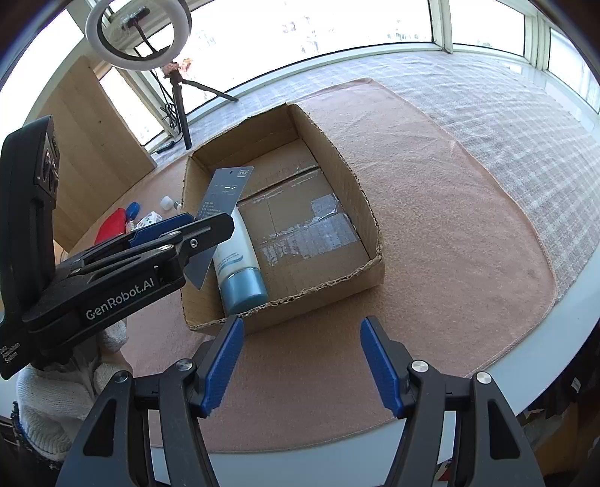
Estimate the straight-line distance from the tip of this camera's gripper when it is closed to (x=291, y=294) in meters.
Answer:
0.084

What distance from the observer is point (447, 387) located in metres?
0.062

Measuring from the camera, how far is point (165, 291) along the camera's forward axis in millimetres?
82

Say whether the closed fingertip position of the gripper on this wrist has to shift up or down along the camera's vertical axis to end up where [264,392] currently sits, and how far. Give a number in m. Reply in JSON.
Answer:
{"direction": "down", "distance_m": 0.085}

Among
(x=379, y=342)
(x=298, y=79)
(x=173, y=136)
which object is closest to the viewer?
(x=379, y=342)

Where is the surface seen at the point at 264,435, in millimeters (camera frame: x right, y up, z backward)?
(-34, -163, -169)

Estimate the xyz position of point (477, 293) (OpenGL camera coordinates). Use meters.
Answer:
(0.161, -0.030, -0.165)

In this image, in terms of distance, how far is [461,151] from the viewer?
0.231m

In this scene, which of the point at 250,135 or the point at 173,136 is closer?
the point at 250,135

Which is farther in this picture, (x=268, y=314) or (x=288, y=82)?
(x=288, y=82)

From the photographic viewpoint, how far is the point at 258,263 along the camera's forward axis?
21.6cm

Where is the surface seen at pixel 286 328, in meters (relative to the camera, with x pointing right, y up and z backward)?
(-0.013, -0.063, -0.208)

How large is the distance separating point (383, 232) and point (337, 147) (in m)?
0.149

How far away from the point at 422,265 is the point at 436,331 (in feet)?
0.206

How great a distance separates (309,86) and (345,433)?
598 mm

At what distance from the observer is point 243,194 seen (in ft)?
0.948

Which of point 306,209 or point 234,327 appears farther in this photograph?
point 306,209

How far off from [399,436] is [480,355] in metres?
0.098

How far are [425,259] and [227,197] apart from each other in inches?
7.05

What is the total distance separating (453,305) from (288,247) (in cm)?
16.9

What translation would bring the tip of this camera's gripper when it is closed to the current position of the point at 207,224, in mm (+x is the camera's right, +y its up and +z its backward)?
(-57, 58, 0)

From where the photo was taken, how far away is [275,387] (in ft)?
0.615

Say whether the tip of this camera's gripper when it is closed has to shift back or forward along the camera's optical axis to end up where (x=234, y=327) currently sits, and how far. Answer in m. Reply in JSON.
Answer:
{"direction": "back", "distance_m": 0.025}

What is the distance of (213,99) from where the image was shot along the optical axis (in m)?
0.499

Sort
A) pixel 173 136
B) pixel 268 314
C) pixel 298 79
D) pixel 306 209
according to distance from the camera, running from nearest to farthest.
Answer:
pixel 268 314
pixel 306 209
pixel 298 79
pixel 173 136

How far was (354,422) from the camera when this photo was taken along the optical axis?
15.6cm

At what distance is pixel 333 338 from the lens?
192 mm
